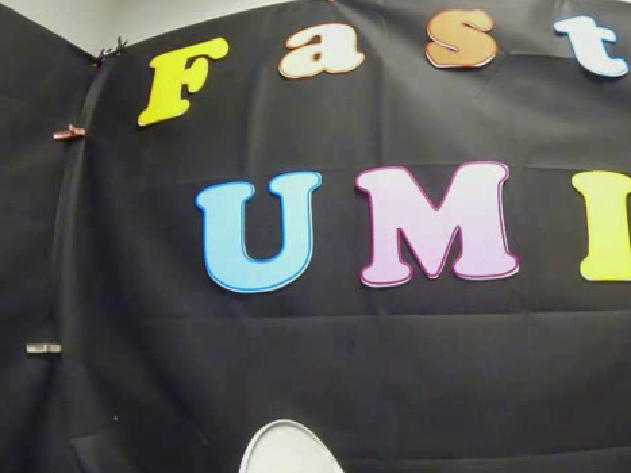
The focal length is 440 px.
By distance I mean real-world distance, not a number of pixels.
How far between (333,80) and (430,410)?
967 millimetres

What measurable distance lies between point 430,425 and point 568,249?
579mm

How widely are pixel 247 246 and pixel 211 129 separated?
1.225 feet

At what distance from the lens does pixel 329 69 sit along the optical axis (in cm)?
107.0

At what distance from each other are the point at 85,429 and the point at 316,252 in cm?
85.6

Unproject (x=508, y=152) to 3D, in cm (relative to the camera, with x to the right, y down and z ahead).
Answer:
(43.8, -24.5, 94.4)

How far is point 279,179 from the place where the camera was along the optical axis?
1.050m

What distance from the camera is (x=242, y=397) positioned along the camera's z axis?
3.314ft

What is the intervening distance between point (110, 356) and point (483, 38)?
1.373m

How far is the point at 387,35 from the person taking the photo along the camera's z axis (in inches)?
41.80

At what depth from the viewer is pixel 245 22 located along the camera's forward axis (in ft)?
3.737

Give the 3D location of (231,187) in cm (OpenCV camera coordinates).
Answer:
(-21.2, -14.4, 106.8)

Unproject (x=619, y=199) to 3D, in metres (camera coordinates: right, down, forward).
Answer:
(0.703, -0.134, 0.852)

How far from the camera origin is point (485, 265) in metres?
0.918

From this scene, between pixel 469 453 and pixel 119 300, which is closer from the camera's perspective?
pixel 469 453

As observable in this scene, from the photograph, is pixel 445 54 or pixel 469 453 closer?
pixel 469 453

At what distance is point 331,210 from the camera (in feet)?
3.342

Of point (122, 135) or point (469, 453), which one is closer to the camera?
point (469, 453)

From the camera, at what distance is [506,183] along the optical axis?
3.065ft

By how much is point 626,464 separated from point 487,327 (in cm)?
59.4

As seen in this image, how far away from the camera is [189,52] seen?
1.140m
